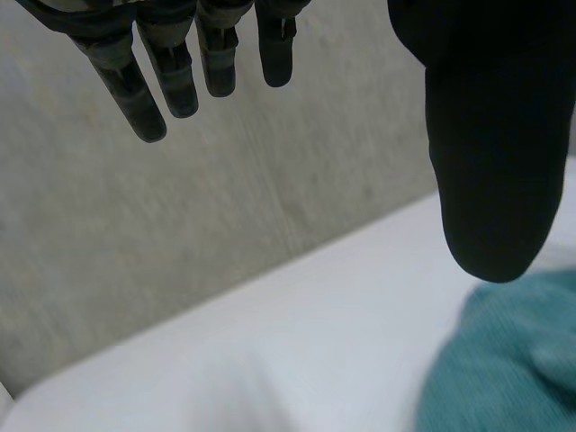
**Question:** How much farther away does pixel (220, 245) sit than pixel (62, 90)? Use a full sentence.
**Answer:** How much farther pixel (220, 245) is than pixel (62, 90) from the camera: 5.7 inches.

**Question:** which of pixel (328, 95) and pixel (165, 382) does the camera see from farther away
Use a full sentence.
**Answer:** Between pixel (328, 95) and pixel (165, 382), the more distant from the lens is pixel (328, 95).

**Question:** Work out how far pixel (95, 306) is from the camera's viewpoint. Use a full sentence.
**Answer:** Seen from the camera, pixel (95, 306) lies at a depth of 25.5 inches.

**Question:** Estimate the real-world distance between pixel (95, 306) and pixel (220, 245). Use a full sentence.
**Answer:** The direct distance between pixel (95, 306) and pixel (220, 245) works out to 9.9 inches.

